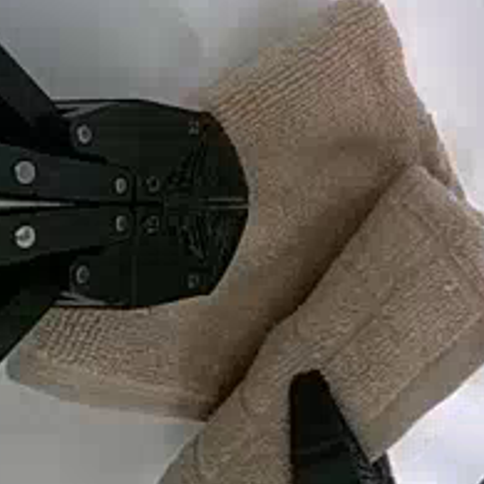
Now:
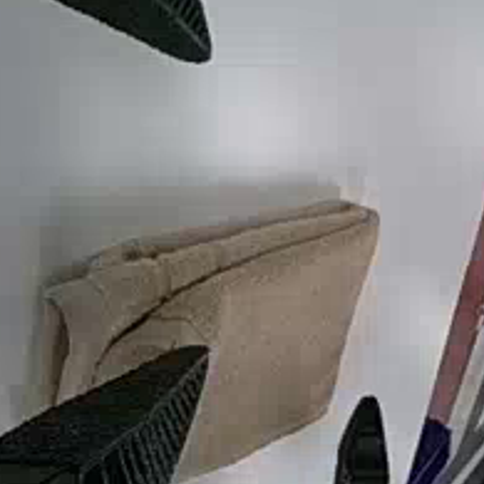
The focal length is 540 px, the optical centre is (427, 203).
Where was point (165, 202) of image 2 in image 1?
out of view
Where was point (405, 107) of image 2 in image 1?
out of view
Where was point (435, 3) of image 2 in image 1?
out of view
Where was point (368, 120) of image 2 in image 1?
out of view
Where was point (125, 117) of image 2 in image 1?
out of view
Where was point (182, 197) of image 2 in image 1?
out of view
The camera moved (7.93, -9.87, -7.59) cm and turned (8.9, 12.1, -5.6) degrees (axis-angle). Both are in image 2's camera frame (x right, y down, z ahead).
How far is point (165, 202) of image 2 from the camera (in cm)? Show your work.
In image 1: out of view, so can't triangulate
Depth ≈ 26.7 cm
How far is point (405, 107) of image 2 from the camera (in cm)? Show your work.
In image 1: out of view, so can't triangulate
Depth ≈ 40.4 cm
